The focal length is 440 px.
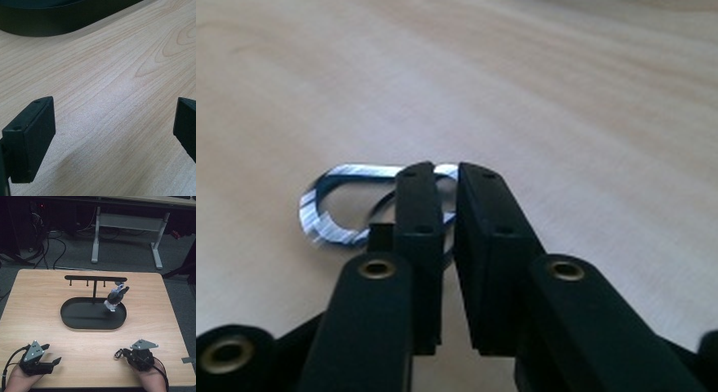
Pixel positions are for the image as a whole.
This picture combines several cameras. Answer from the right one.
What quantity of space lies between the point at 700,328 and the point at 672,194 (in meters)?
0.04

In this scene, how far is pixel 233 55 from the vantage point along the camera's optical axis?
0.15 m

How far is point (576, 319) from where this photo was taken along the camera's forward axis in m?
0.06

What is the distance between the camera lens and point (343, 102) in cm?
14.8

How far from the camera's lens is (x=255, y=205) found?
0.13 metres

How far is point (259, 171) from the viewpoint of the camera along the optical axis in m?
0.14

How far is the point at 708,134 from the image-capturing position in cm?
15.0

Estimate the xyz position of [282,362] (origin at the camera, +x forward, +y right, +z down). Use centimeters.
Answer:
(6.1, -2.5, 2.4)

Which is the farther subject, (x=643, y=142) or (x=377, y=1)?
(x=377, y=1)

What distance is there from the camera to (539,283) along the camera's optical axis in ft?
0.24

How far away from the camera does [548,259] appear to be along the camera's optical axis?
0.256 ft

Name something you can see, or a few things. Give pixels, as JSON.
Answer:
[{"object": "silver metal key ring", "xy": [328, 208]}]

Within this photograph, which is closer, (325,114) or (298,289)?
(298,289)

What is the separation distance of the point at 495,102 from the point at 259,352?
0.375ft

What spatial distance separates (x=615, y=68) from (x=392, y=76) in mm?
78

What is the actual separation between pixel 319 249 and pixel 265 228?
0.02m

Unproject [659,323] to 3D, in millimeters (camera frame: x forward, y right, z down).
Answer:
(123, 53, 34)

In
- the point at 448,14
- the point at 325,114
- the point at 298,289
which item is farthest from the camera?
the point at 448,14
